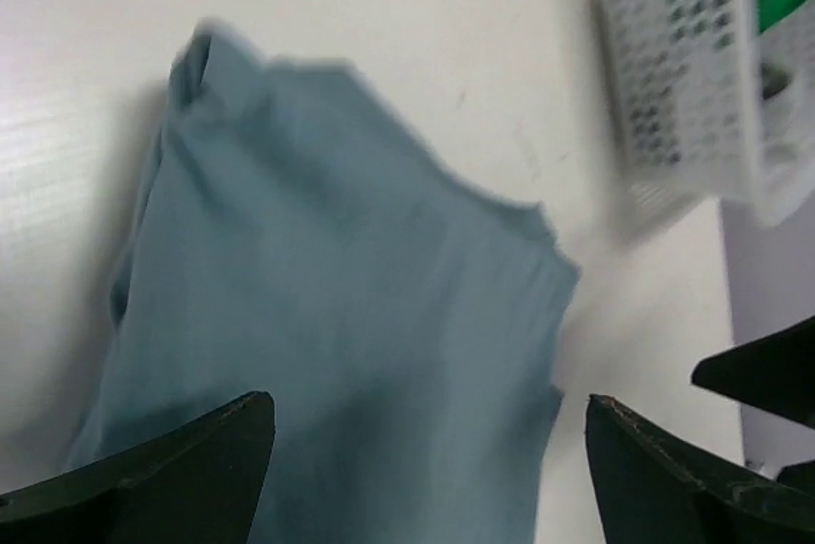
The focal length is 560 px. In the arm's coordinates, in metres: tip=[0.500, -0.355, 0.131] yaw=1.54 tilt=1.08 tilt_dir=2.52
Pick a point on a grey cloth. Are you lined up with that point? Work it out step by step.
Grey cloth: at (309, 265)
Spot straight below the gripper: (292, 381)
Gap right in the picture ≈ 0.007 m
Gap up in the picture ≈ 0.041 m
Picture right, in the arm's axes = (cos(yaw), sin(yaw)) = (cos(1.54), sin(1.54)) = (0.031, 1.000)
Picture up, in the arm's axes = (-sin(yaw), cos(yaw)) = (-1.000, 0.031)
Move = gap right × picture right + gap up × picture up = 0.007 × (0.031, 1.000) + 0.041 × (-1.000, 0.031) = (-0.041, 0.008) m
New position = tip + move = (0.500, -0.355) + (-0.041, 0.008) = (0.459, -0.347) m
Distance to move = √((-0.041)² + 0.008²) = 0.042 m
Lined up (within 0.02 m)? 0.042 ≥ 0.02, so no
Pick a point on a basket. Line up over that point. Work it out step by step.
Basket: at (694, 72)
Spot straight below the gripper: (292, 381)
Gap right in the picture ≈ 0.246 m
Gap up in the picture ≈ 0.167 m
Picture right, in the arm's axes = (cos(yaw), sin(yaw)) = (cos(1.54), sin(1.54)) = (0.031, 1.000)
Picture up, in the arm's axes = (-sin(yaw), cos(yaw)) = (-1.000, 0.031)
Move = gap right × picture right + gap up × picture up = 0.246 × (0.031, 1.000) + 0.167 × (-1.000, 0.031) = (-0.159, 0.251) m
New position = tip + move = (0.500, -0.355) + (-0.159, 0.251) = (0.341, -0.104) m
Distance to move = √((-0.159)² + 0.251²) = 0.297 m
Lined up before moving (within 0.02 m)? 0.297 ≥ 0.02, so no
